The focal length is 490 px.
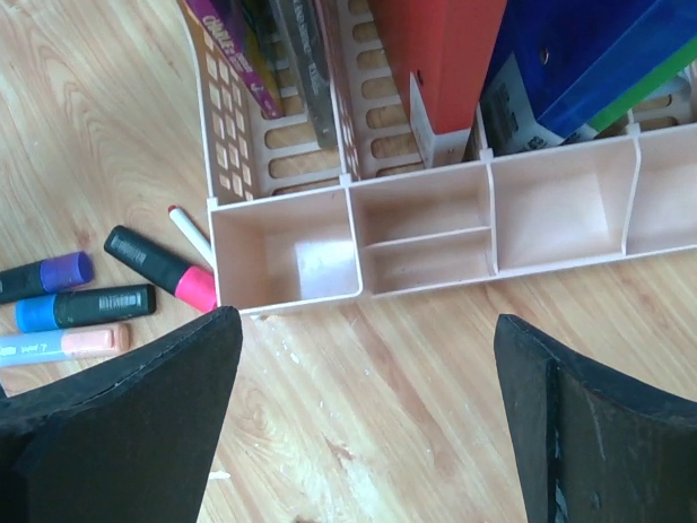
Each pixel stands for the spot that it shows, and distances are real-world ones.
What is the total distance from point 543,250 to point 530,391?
25.3 cm

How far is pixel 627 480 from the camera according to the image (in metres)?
0.06

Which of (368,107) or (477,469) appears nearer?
(477,469)

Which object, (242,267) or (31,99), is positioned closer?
(242,267)

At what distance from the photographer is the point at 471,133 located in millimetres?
280

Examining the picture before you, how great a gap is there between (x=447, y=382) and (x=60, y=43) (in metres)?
0.42

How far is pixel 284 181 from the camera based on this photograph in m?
0.37

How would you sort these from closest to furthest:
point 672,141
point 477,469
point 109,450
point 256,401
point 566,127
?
point 109,450 → point 566,127 → point 672,141 → point 477,469 → point 256,401

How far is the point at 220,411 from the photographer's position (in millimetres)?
134

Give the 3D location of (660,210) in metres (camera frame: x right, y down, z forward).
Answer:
(0.220, -0.036, 0.325)

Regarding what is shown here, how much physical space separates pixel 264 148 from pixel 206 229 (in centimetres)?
7.7

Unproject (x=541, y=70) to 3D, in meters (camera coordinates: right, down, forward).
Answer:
(0.096, -0.095, 0.233)

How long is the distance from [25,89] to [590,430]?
501 millimetres

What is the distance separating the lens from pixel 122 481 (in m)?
0.09

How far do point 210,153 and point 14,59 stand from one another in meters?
0.27

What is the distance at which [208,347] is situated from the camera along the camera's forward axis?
126 mm

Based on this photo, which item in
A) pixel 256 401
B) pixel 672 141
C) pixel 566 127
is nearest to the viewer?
pixel 566 127

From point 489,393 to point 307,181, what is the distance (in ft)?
0.67

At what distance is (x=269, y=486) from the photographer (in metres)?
0.35

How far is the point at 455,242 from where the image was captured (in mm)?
330

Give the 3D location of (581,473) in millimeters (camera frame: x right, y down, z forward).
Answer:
(39, 36, 78)

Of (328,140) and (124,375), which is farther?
(328,140)

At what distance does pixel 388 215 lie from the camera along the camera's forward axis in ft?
1.12
